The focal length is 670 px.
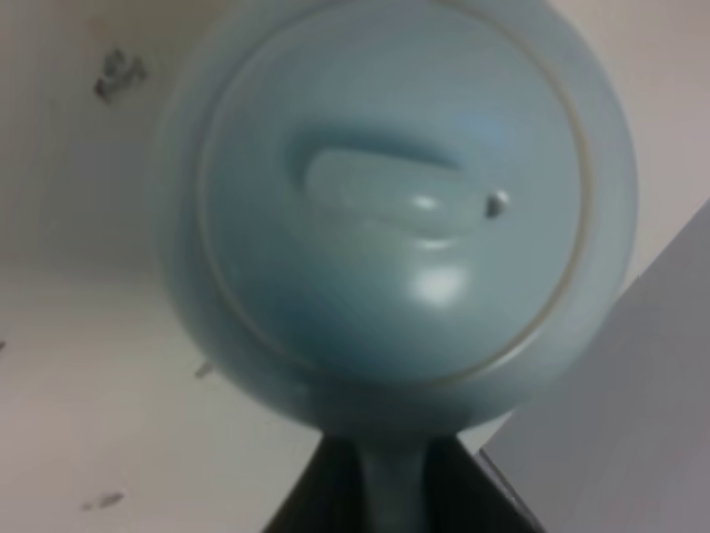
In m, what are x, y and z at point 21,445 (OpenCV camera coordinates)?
(-0.106, 0.056, 0.216)

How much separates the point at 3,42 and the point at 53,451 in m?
0.139

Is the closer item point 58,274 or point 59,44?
point 59,44

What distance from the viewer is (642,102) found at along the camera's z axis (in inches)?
9.81

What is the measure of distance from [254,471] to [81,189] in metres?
0.162

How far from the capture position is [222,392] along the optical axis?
9.63 inches

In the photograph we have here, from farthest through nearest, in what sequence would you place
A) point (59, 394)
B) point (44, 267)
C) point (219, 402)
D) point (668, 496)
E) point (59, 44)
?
1. point (668, 496)
2. point (219, 402)
3. point (59, 394)
4. point (44, 267)
5. point (59, 44)

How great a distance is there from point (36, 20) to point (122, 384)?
0.119m

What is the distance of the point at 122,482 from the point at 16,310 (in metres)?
0.098

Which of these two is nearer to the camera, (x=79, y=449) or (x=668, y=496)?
(x=79, y=449)

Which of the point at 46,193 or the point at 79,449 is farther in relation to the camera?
the point at 79,449

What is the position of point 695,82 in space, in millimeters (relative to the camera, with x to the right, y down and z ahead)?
(127, -70, 256)

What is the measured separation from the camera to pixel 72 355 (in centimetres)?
20.2

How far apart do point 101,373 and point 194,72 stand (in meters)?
0.104

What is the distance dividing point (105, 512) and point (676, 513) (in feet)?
1.149

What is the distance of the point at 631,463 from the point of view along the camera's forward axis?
0.452m

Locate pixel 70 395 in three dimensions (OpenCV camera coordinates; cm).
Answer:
(-8.9, 4.0, 21.2)

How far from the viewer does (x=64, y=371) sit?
20.4 cm

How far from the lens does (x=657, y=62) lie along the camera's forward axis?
0.783 ft

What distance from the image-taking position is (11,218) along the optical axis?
165 millimetres

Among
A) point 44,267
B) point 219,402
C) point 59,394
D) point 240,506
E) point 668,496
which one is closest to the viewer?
point 44,267

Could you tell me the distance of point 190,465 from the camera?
265 mm

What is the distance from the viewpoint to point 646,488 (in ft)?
1.464
